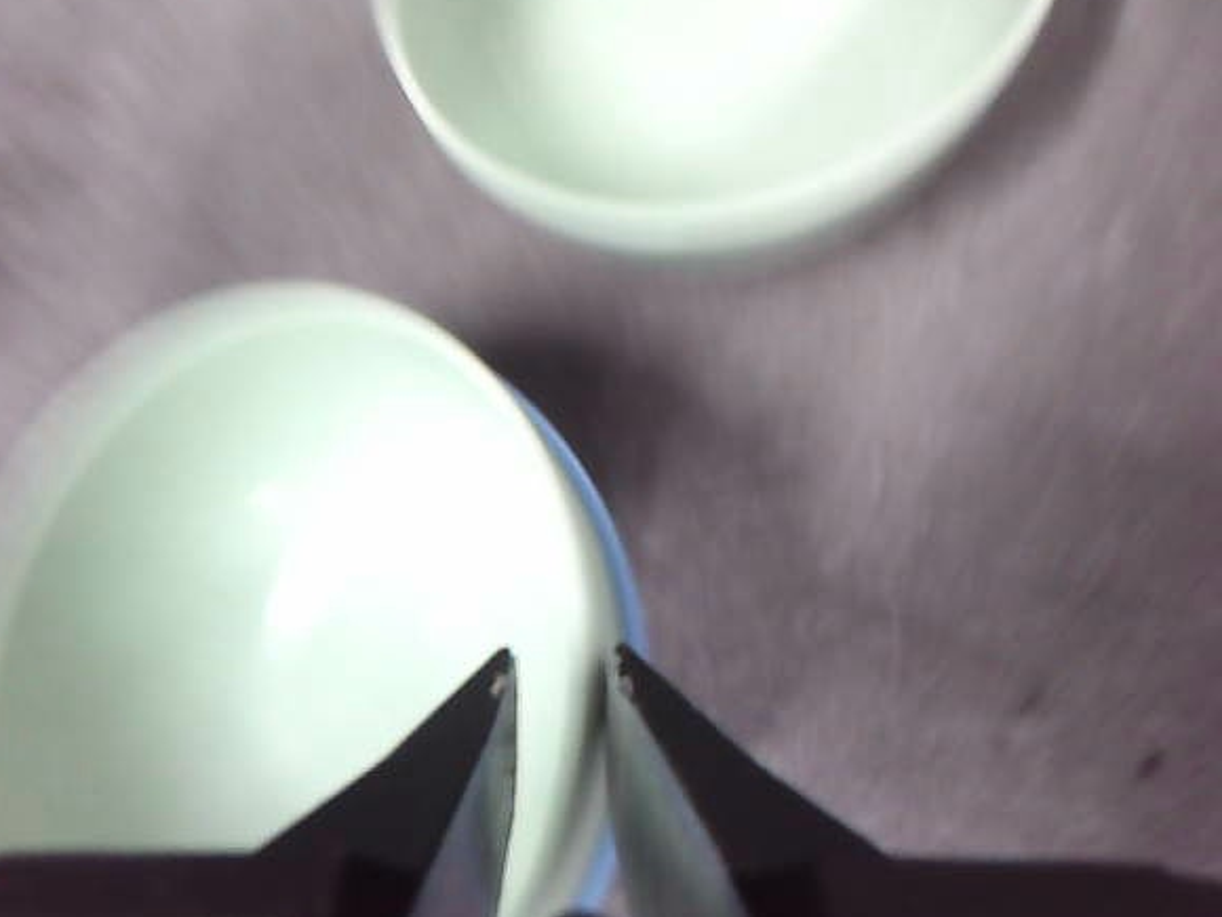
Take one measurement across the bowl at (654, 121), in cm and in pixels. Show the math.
Physical size ~ 10.2 cm
Edge pixels: (424, 121), (974, 121)
Apparent size = 974 - 424 = 550 px
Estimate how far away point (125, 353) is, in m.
0.267
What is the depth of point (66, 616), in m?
0.190
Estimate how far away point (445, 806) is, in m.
0.087
